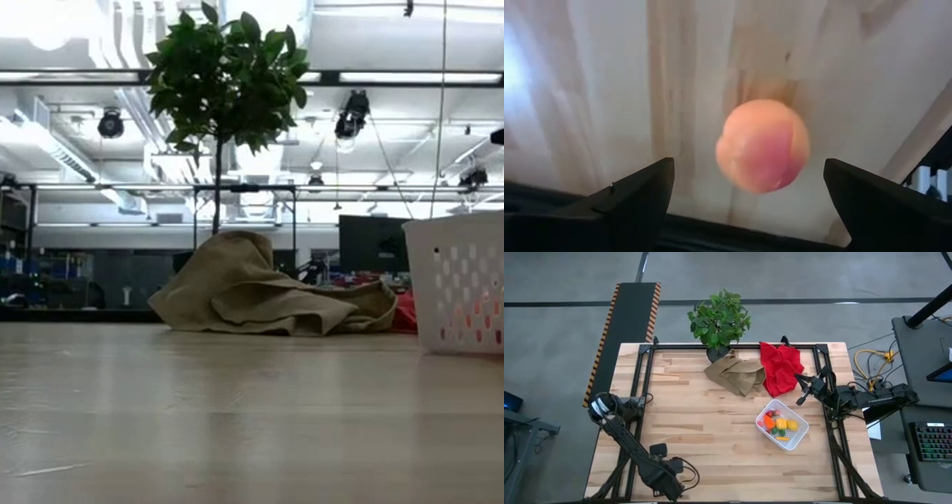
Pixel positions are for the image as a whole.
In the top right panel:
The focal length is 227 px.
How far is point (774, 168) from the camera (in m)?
0.13
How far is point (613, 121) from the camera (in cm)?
17.2
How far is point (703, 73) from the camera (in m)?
0.15
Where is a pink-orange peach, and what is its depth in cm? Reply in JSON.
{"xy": [763, 143], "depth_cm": 12.4}
